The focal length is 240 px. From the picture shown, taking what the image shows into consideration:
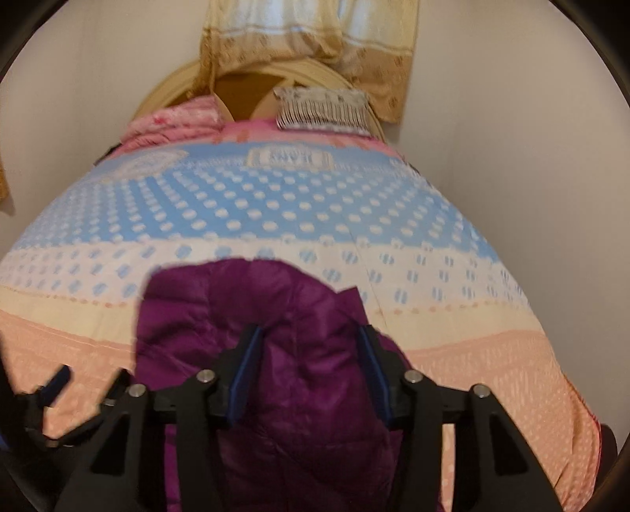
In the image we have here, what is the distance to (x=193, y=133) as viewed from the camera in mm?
988

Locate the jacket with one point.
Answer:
(276, 354)

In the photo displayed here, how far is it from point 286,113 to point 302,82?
1.057ft

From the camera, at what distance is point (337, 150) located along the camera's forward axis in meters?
0.930

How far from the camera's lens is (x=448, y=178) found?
161.8cm

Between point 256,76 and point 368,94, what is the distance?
746mm

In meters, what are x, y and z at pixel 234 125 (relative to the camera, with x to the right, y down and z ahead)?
(-0.452, -0.869, 1.228)

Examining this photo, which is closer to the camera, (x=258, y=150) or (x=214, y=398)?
(x=214, y=398)

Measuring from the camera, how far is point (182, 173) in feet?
2.121

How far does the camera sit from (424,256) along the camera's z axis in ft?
1.440

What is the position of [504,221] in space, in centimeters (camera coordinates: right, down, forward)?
(119.0, -29.1, 109.3)

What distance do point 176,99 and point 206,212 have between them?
1.417 m

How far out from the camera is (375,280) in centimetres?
37.8

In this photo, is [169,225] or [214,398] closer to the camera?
[214,398]

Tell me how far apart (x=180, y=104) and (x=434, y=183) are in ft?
6.688

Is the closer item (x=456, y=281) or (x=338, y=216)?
(x=456, y=281)

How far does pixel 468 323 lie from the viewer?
32.2 cm

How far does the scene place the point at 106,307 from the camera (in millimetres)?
275
